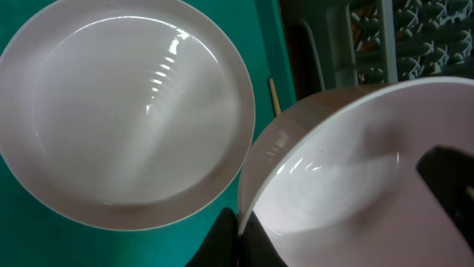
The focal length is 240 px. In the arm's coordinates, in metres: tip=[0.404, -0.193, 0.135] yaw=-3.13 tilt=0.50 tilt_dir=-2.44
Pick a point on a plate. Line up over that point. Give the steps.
Plate: pixel (127, 111)
Spot straight below the gripper: (178, 149)
Offset right in the picture ≈ -0.043 m
Offset up in the picture ≈ 0.034 m
Picture right, in the arm's axes = (cos(yaw), sin(yaw)) = (cos(-3.13), sin(-3.13)) = (-1.000, -0.012)
Picture up, in the arm's axes = (-sin(yaw), cos(yaw)) = (0.012, -1.000)
Move = offset right × picture right + offset up × picture up = -0.043 × (-1.000, -0.012) + 0.034 × (0.012, -1.000) = (0.043, -0.033) m
Target = tip + move = (0.404, -0.193) + (0.043, -0.033) = (0.447, -0.226) m
Length of the move = √(0.043² + (-0.033)²) = 0.054 m
Lined up already (within 0.02 m)? 0.054 ≥ 0.02, so no
